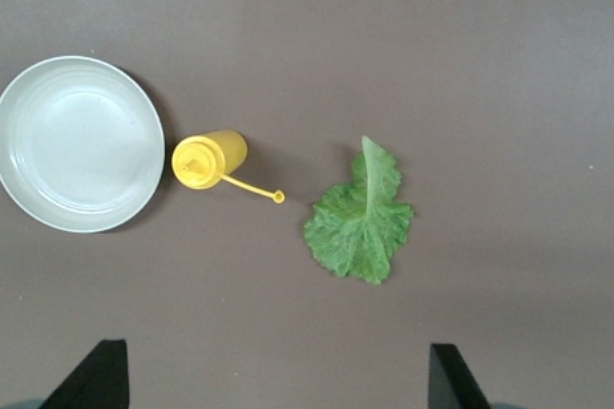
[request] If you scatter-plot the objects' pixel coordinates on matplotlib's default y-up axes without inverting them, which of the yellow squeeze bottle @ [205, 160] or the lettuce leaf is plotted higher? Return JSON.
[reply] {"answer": "the lettuce leaf"}
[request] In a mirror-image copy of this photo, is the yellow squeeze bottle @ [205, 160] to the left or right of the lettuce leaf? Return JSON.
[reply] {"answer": "right"}
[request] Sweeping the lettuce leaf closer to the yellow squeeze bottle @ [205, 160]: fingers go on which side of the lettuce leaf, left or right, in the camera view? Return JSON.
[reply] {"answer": "right"}
